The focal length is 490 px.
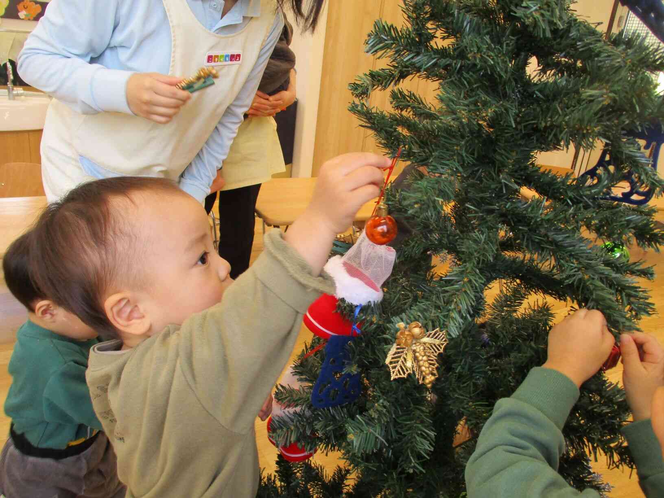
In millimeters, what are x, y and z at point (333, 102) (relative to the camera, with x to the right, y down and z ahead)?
(11, -1084, 3666)

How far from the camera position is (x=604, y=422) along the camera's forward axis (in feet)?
2.15

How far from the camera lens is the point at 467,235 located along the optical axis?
60 cm

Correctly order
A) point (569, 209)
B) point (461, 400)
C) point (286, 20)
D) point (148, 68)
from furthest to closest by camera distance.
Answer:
1. point (286, 20)
2. point (148, 68)
3. point (461, 400)
4. point (569, 209)

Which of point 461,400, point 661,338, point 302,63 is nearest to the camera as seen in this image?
point 461,400

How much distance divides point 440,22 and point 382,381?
47 centimetres

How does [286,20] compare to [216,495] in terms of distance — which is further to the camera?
[286,20]

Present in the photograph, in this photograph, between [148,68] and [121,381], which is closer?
[121,381]

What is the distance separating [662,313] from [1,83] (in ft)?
12.5

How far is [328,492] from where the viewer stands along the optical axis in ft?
3.08

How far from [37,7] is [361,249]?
2.93 meters

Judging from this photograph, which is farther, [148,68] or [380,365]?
[148,68]

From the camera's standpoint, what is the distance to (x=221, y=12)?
1.04 metres

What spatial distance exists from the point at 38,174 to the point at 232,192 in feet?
3.12

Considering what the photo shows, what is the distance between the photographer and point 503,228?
0.60 metres

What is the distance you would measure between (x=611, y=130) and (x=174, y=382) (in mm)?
546

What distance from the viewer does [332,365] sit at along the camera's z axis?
2.35 ft

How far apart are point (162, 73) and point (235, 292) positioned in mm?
665

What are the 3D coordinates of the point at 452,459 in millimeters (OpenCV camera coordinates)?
(184, 321, 755)

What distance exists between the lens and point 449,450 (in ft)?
2.51

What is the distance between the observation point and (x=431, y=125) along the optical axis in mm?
625

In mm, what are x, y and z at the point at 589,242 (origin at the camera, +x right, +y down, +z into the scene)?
(297, -8, 570)

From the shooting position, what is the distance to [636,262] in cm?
60
